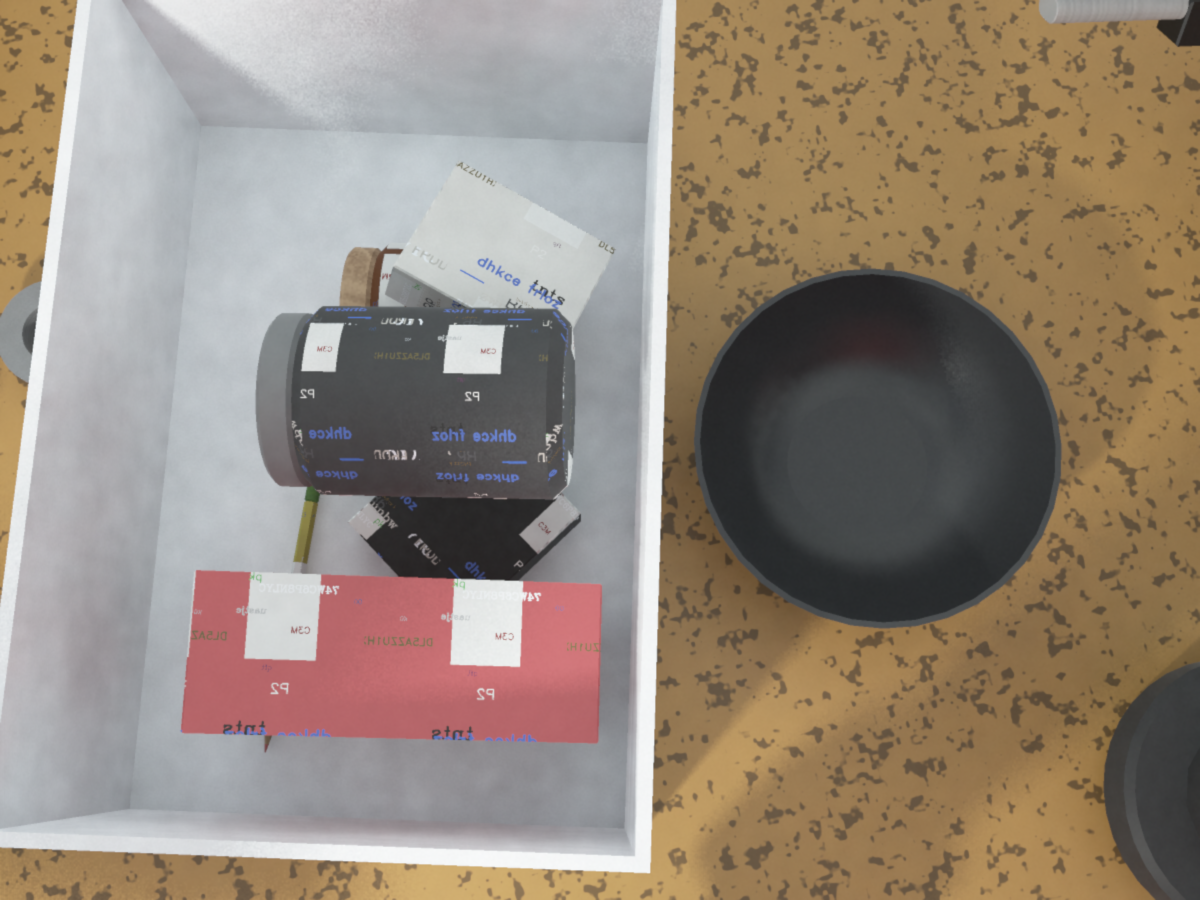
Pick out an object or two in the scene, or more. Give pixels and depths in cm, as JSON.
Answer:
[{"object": "box", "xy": [496, 253], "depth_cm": 63.3}]

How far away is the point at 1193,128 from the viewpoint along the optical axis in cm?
77.3

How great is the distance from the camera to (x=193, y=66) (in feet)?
2.29

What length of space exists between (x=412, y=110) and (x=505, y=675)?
322mm

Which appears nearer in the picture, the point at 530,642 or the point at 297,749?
the point at 530,642

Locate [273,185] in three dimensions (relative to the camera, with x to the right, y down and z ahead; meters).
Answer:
(-0.180, -0.146, 0.758)

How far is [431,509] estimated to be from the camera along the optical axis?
0.69 metres

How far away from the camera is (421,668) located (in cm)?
58.2

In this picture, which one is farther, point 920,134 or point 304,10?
point 920,134

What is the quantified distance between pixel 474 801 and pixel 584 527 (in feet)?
0.49

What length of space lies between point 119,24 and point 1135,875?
0.64 m

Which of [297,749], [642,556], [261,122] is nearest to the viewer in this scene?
[642,556]

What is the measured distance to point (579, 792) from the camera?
69.3 cm

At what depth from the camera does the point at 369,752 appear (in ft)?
2.29

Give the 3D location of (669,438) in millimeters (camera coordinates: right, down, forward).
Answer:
(37, -6, 734)

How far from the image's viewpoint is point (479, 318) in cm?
57.0

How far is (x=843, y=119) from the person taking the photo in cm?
77.2
